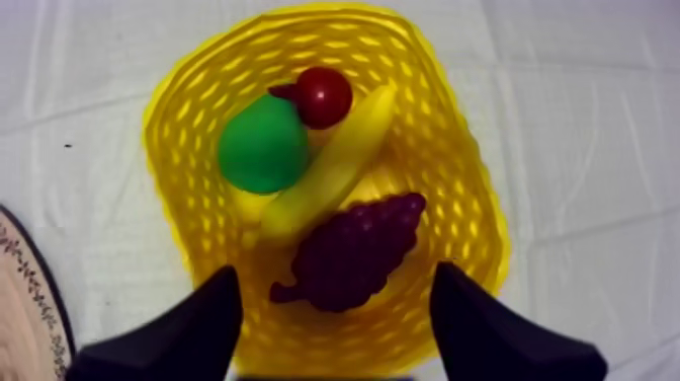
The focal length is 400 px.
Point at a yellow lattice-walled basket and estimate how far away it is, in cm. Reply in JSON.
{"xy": [460, 152], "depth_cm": 24.1}
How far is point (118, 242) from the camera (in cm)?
29.5
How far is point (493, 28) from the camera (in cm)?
34.5
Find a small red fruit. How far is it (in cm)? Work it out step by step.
Location: (324, 95)
Edges: (298, 76), (343, 117)
Apparent size = √((343 − 298)² + (117 − 76)²) = 61 px
Actual size ≈ 4.5 cm
Depth = focal length × actual size ÷ apparent size = 400 × 4.5 ÷ 61 = 29.5 cm
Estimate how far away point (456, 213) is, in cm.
26.8
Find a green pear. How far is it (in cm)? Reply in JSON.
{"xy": [263, 143], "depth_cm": 25.6}
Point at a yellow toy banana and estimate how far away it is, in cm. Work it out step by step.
Location: (329, 172)
Edges: (271, 240), (394, 102)
Apparent size = √((394 − 271)² + (240 − 102)²) = 185 px
Actual size ≈ 13.4 cm
Depth = focal length × actual size ÷ apparent size = 400 × 13.4 ÷ 185 = 29.0 cm
